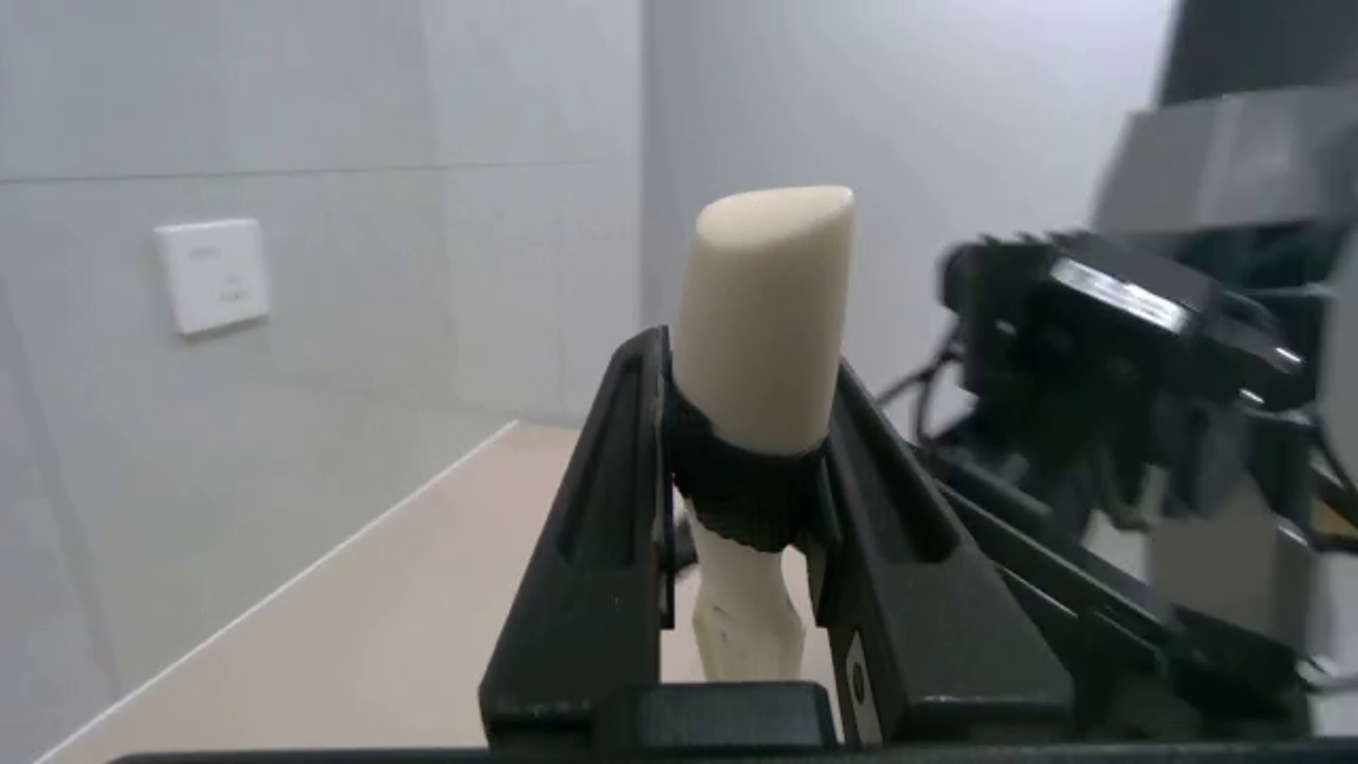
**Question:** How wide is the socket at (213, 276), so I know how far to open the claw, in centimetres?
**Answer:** About 8.7 centimetres

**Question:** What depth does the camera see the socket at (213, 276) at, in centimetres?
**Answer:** About 58.2 centimetres

